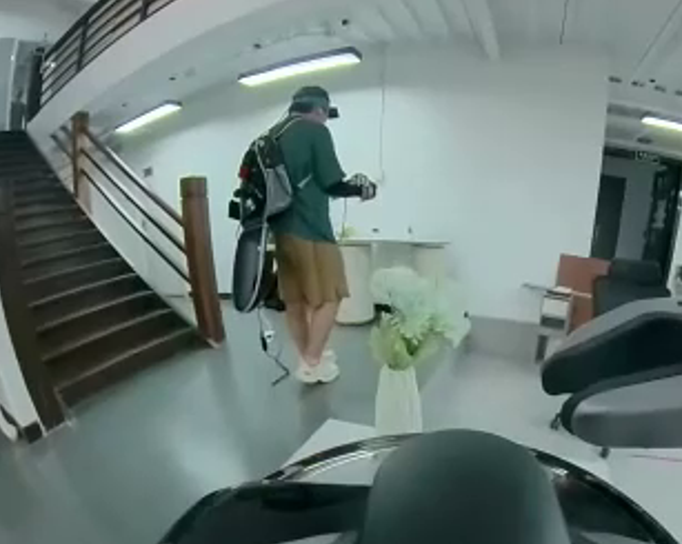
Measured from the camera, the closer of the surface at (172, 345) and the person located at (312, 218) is the person located at (312, 218).
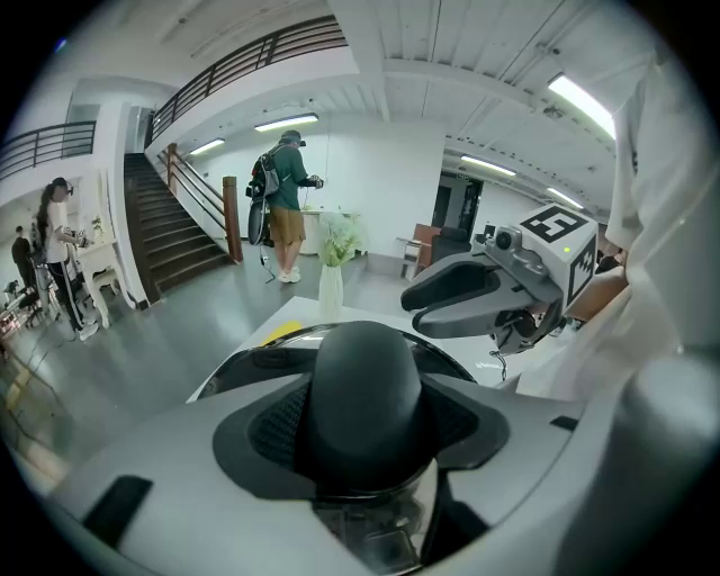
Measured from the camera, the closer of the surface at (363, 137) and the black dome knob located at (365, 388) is the black dome knob located at (365, 388).
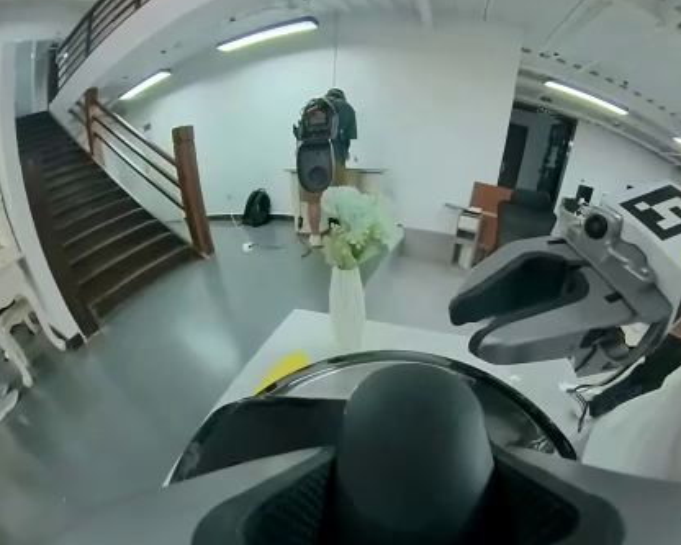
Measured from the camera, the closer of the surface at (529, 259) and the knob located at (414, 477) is the knob located at (414, 477).
